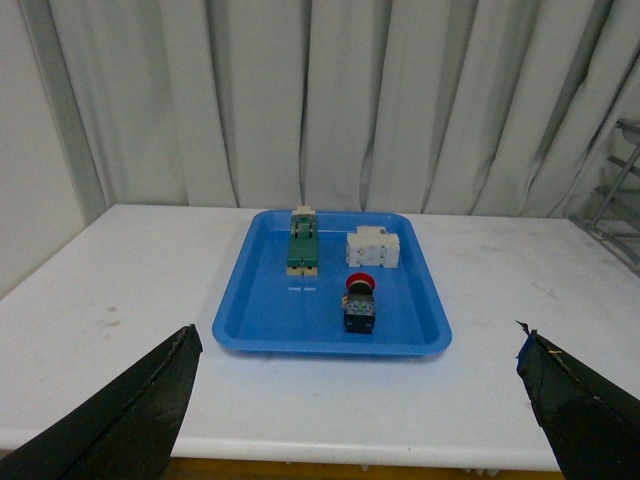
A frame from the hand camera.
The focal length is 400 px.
Input: Please say if the blue tray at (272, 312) is on the left or right of the tool. Answer in a sentence.
Output: Pretty sure it's left.
